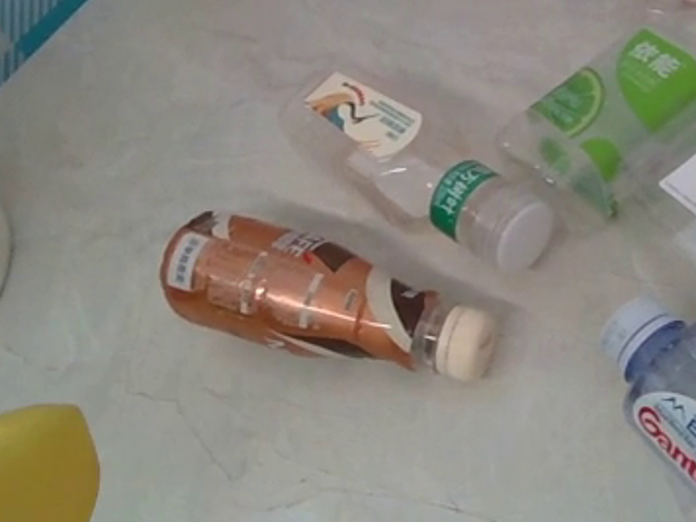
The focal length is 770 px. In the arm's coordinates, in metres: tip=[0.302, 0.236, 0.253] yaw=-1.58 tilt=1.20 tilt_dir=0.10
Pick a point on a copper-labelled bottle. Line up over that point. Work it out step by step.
Copper-labelled bottle: pixel (286, 290)
Spot straight below the gripper: below the picture
Offset right in the picture ≈ -0.138 m
Offset up in the picture ≈ 0.152 m
Picture right, in the arm's axes = (cos(yaw), sin(yaw)) = (cos(-1.58), sin(-1.58)) = (-0.009, -1.000)
Picture up, in the arm's axes = (-sin(yaw), cos(yaw)) = (1.000, -0.009)
Move = offset right × picture right + offset up × picture up = -0.138 × (-0.009, -1.000) + 0.152 × (1.000, -0.009) = (0.153, 0.137) m
Target = tip + move = (0.302, 0.236) + (0.153, 0.137) = (0.455, 0.373) m
Length of the move = √(0.153² + 0.137²) = 0.205 m
Lined up before the move (within 0.02 m)? 0.205 ≥ 0.02, so no
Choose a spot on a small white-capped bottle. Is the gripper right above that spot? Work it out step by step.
Small white-capped bottle: pixel (347, 120)
Spot straight below the gripper: below the picture
Offset right in the picture ≈ -0.114 m
Offset up in the picture ≈ 0.245 m
Picture right, in the arm's axes = (cos(yaw), sin(yaw)) = (cos(-1.58), sin(-1.58)) = (-0.009, -1.000)
Picture up, in the arm's axes = (-sin(yaw), cos(yaw)) = (1.000, -0.009)
Move = offset right × picture right + offset up × picture up = -0.114 × (-0.009, -1.000) + 0.245 × (1.000, -0.009) = (0.246, 0.112) m
Target = tip + move = (0.302, 0.236) + (0.246, 0.112) = (0.548, 0.348) m
Length of the move = √(0.246² + 0.112²) = 0.270 m
Lined up (within 0.02 m)? 0.270 ≥ 0.02, so no
